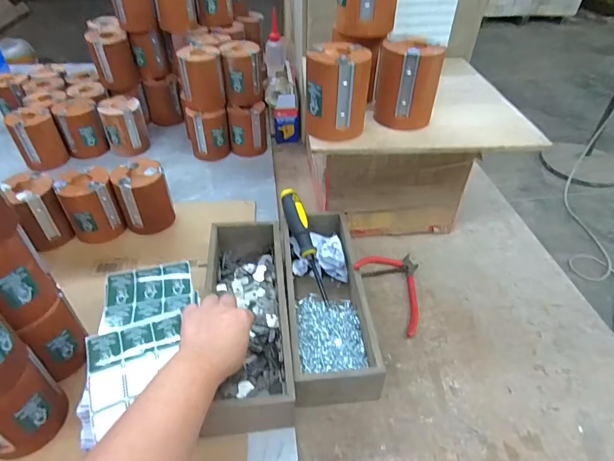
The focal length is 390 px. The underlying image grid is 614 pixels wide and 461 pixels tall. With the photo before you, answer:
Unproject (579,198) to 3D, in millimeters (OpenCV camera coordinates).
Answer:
(1271, -147, 1830)

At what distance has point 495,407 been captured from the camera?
0.45m

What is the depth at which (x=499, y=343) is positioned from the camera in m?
0.52

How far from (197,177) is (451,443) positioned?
0.63m

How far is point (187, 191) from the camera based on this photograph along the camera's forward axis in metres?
0.75

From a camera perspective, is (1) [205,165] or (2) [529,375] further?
(1) [205,165]

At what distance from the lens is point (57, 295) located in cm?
43.3

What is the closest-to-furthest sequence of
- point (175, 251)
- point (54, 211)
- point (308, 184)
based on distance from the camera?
point (54, 211) → point (175, 251) → point (308, 184)

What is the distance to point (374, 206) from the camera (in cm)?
62.7

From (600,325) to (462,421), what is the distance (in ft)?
0.84

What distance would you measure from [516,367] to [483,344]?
0.04 metres

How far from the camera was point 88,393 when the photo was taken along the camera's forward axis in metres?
0.39

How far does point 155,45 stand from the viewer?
855 mm

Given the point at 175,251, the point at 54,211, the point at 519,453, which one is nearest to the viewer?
the point at 519,453

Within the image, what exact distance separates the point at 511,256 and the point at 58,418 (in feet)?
2.17

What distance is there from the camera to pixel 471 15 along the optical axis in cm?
74.2

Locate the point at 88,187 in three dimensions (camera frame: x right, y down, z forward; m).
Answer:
(-0.322, -0.063, 0.580)

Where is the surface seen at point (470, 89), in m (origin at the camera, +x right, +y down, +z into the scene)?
(0.271, -0.232, 0.647)

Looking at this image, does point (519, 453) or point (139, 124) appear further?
point (139, 124)

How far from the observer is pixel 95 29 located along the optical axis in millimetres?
847

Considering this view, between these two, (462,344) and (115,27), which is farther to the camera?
(115,27)

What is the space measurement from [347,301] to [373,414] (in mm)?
153

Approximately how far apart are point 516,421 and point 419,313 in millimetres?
168
